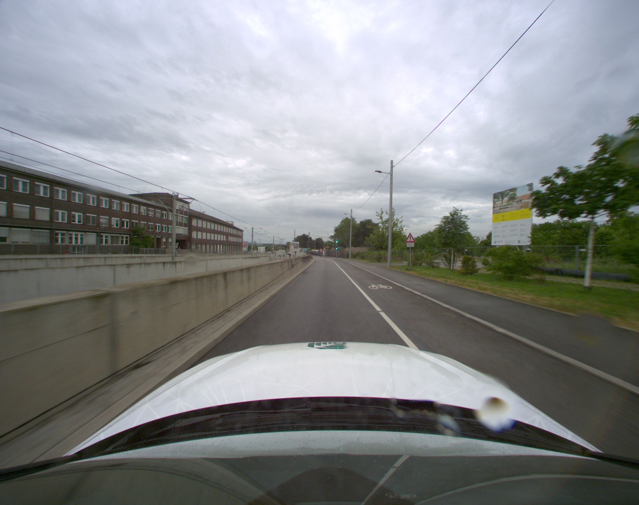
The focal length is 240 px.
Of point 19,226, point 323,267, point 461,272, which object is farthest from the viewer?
point 19,226

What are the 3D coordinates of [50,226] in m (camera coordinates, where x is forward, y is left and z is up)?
(39.90, 45.67, 3.98)

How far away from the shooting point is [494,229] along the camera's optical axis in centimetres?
2319

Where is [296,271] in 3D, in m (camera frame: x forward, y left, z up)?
(17.90, 2.09, -1.47)

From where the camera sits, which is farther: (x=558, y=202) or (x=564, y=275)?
(x=564, y=275)

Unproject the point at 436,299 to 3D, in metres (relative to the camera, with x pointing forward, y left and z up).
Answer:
(7.26, -3.43, -1.47)

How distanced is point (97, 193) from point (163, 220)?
66.0ft

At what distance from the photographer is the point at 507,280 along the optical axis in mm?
11685

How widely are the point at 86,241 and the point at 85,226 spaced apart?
280 cm

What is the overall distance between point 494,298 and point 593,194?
234 inches

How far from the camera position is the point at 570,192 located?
28.6 feet

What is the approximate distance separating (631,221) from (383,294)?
658 inches

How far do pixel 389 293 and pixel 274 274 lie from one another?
5063 mm

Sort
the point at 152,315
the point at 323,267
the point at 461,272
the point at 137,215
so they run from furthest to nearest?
the point at 137,215 > the point at 323,267 > the point at 461,272 > the point at 152,315

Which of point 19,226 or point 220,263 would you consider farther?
point 19,226

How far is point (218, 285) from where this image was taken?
5.21m

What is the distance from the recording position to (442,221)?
16894 mm

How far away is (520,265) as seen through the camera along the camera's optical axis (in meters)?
12.0

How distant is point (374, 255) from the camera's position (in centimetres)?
3472

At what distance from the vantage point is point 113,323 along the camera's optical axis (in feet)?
8.81

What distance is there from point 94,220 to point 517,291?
66.1 metres

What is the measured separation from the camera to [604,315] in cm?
535

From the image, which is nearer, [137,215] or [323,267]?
[323,267]
